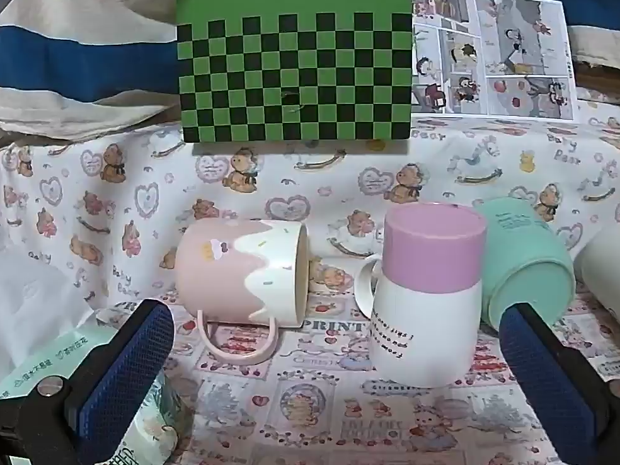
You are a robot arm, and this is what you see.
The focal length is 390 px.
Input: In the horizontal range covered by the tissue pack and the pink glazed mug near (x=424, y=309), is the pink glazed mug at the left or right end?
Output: right
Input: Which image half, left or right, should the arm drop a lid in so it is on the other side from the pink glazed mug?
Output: left
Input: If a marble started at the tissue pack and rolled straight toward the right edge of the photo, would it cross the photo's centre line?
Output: yes
